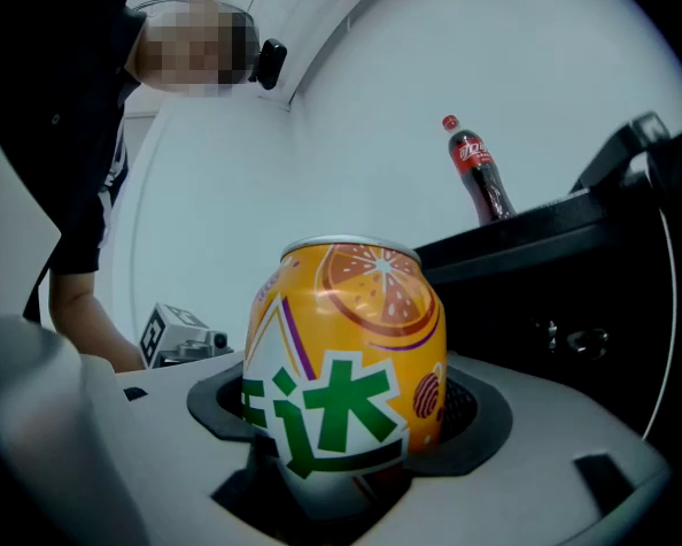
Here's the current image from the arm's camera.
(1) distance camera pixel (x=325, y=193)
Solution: About 873 mm
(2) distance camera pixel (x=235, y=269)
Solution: About 751 mm
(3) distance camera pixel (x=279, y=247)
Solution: About 901 mm
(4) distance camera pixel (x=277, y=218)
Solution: About 921 mm
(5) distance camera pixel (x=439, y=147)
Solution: About 427 mm
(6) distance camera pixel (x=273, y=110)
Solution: About 1041 mm
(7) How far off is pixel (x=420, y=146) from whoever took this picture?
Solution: About 473 mm
